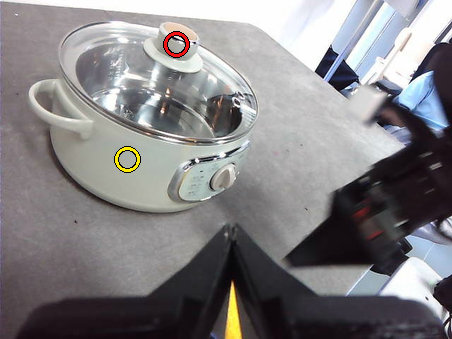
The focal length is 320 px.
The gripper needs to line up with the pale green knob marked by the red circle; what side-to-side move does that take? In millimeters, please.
left: 60 mm
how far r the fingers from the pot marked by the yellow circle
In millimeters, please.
~235 mm
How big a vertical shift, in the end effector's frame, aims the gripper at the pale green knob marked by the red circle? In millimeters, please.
up: 76 mm
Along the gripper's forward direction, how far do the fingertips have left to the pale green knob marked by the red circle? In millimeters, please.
~266 mm
